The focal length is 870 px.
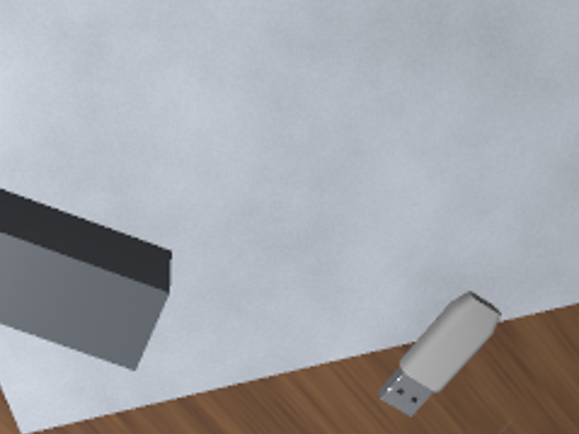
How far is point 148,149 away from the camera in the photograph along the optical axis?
0.812ft

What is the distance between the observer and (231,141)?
25.0cm

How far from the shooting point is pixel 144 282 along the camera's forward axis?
23.4cm

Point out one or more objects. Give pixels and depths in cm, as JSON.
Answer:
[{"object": "plug", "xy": [442, 352], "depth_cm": 27.3}, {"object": "block", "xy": [54, 275], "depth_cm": 22.9}]

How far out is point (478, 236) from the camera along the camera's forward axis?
0.27 meters
